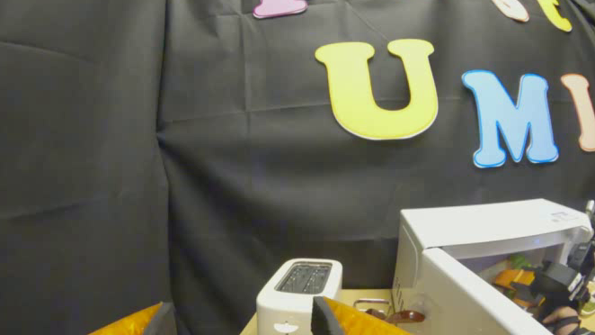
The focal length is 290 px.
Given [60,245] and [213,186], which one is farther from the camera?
[213,186]

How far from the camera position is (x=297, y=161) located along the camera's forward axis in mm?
784

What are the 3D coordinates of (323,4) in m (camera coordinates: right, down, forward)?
(0.117, -0.622, 0.831)

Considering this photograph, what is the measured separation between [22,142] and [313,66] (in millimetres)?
795

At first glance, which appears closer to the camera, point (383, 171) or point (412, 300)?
point (412, 300)

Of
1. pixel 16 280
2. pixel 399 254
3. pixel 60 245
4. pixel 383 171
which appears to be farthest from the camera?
pixel 383 171

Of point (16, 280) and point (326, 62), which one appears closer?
point (16, 280)

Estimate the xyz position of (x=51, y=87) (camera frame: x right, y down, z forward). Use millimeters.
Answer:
(-566, -227, 470)

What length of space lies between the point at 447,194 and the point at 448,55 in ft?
1.528

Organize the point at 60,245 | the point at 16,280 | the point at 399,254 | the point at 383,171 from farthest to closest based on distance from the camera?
the point at 383,171, the point at 399,254, the point at 60,245, the point at 16,280

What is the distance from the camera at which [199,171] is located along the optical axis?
0.830 meters

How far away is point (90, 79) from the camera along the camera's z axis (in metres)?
0.584

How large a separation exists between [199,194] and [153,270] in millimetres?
302

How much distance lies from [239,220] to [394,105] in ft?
1.903

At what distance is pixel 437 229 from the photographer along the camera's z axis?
0.494 metres

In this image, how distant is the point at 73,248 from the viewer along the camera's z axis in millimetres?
491

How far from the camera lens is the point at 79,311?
0.457 m

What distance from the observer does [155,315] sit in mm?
116

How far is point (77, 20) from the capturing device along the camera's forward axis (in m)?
0.524

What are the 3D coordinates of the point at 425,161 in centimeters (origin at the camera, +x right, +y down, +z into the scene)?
(35.9, -2.0, 74.6)

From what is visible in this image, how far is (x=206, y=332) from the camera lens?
2.873 feet

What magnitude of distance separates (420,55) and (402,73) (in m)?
0.096

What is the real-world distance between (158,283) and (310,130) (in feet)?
2.233
